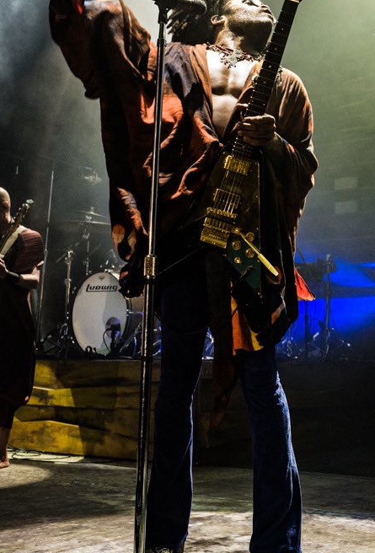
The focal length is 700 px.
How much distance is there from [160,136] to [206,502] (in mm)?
1675

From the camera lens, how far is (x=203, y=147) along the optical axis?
6.14 feet

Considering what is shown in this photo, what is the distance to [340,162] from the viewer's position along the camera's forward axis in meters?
7.42

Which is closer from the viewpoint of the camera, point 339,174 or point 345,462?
point 345,462

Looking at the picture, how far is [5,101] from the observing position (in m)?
5.75

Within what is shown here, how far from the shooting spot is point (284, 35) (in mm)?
1750

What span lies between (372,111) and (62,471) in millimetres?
5087

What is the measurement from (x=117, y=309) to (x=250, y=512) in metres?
3.67

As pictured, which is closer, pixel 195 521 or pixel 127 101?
pixel 127 101

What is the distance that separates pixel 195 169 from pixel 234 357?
0.51 m

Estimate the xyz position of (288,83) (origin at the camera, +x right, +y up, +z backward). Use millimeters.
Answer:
(289, 551, -1968)

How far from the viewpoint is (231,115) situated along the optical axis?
6.39 ft

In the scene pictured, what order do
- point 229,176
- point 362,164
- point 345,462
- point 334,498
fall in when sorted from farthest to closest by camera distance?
point 362,164
point 345,462
point 334,498
point 229,176

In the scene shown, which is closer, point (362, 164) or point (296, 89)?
point (296, 89)

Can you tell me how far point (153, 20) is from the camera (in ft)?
19.1

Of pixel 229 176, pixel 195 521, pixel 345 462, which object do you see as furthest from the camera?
pixel 345 462

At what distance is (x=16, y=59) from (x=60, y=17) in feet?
13.2

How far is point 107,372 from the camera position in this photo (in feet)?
15.0

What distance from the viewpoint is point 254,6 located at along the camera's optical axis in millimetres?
2044

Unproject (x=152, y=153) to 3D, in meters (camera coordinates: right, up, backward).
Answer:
(-0.10, 0.34, -1.93)

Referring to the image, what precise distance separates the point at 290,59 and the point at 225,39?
585 cm

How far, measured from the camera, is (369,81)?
7228mm

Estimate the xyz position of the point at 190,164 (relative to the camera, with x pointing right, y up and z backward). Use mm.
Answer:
(7, 307, -1916)
